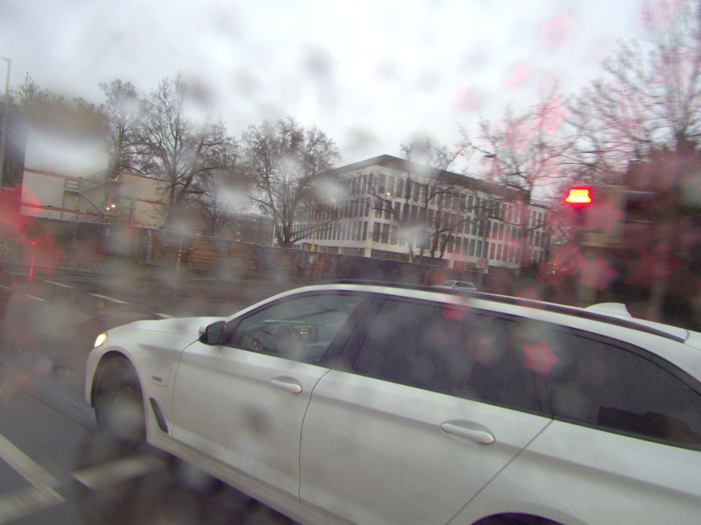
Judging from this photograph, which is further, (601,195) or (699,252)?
(699,252)

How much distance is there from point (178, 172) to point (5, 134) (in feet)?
29.8

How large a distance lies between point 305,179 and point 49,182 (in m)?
31.6

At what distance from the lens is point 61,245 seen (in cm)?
3142

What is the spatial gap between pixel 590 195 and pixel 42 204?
4283cm

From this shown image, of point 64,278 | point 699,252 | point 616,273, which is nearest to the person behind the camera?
point 699,252

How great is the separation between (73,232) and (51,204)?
7787 mm

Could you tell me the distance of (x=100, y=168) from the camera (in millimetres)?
38883

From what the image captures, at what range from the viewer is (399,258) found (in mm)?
38908

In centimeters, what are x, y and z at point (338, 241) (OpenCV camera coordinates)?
(-226, -374, 7930)

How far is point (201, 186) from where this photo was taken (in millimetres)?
26738

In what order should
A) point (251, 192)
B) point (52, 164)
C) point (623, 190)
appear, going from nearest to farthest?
point (623, 190)
point (52, 164)
point (251, 192)

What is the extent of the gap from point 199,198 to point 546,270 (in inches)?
784

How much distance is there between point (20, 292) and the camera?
118 ft

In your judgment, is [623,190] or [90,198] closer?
[623,190]

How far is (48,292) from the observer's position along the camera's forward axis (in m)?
37.2

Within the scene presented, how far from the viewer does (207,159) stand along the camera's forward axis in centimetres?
2433

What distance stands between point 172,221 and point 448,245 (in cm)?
2910

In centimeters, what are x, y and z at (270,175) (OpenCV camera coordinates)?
(-965, -998, 5180)

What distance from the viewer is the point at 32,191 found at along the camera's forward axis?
36.2m

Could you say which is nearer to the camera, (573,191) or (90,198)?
(573,191)

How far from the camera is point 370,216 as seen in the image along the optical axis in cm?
7049

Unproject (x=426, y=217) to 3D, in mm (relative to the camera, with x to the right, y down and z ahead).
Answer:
(6567, -3766, 37783)
